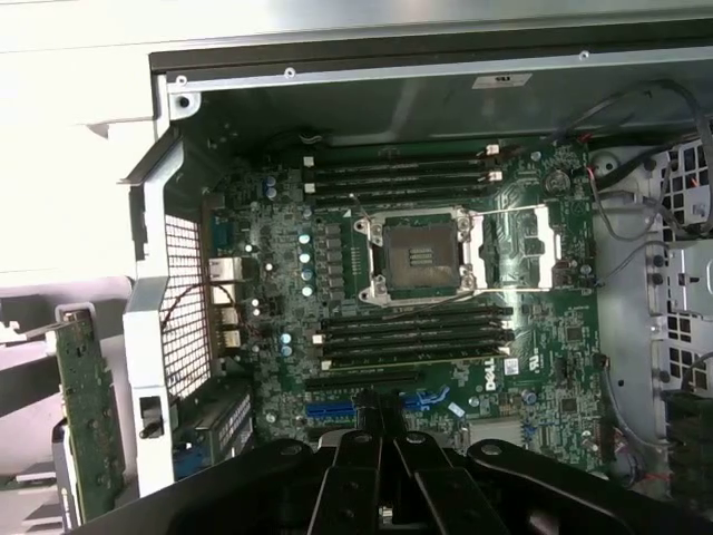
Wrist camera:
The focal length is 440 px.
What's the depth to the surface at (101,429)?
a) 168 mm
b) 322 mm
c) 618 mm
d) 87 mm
b
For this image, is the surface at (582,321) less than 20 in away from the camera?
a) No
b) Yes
b
